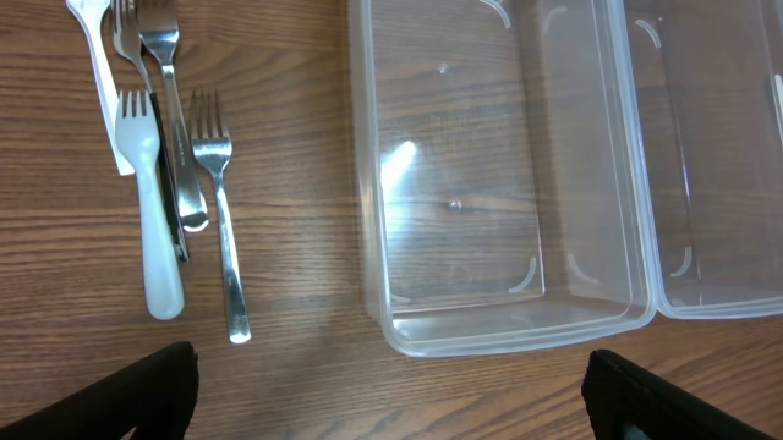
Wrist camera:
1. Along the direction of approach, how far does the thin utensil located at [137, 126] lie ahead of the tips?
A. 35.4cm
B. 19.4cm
B.
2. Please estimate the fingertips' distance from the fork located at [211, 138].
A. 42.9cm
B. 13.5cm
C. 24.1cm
C.
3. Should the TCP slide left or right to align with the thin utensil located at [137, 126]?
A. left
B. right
A.
